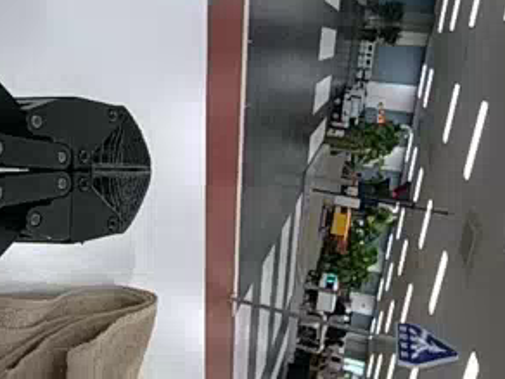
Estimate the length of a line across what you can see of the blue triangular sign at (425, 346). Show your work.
Physical size ~ 43.1 cm
Opposite edges: (398, 346), (448, 346)
Apparent size = 448 - 398 = 50 px
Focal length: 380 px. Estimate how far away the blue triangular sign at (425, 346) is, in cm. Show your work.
Distance = focal length * physical size / apparent size = 380 * 43.1 / 50 = 327.6 cm
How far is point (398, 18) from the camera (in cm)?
1252.8
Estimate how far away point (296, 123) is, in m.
5.465
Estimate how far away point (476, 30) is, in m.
7.112
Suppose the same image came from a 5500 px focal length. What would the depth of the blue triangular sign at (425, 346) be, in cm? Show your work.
Distance = focal length * physical size / apparent size = 5500 * 43.1 / 50 = 4741.0 cm
